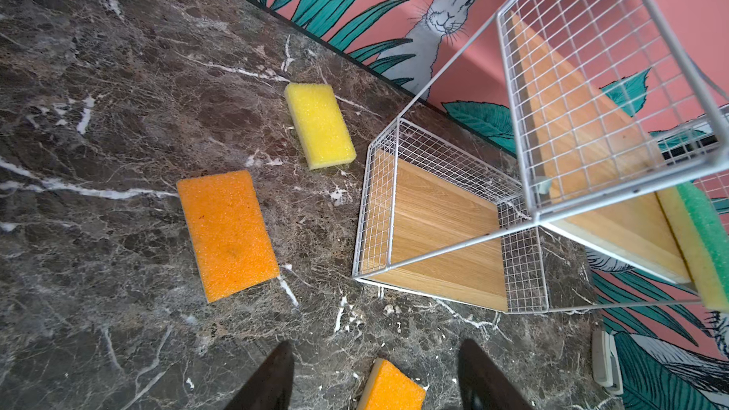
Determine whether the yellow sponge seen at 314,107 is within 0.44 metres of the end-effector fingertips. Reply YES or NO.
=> YES.
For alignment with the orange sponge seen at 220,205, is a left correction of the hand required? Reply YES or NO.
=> YES.
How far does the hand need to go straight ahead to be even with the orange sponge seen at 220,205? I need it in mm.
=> ~183 millimetres.
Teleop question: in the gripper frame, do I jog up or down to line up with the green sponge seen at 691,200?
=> Down.
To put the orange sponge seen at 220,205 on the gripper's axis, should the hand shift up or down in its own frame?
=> Down.
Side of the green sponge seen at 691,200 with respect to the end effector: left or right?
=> Right.
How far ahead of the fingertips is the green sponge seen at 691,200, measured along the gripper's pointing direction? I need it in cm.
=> ~18.4 centimetres.
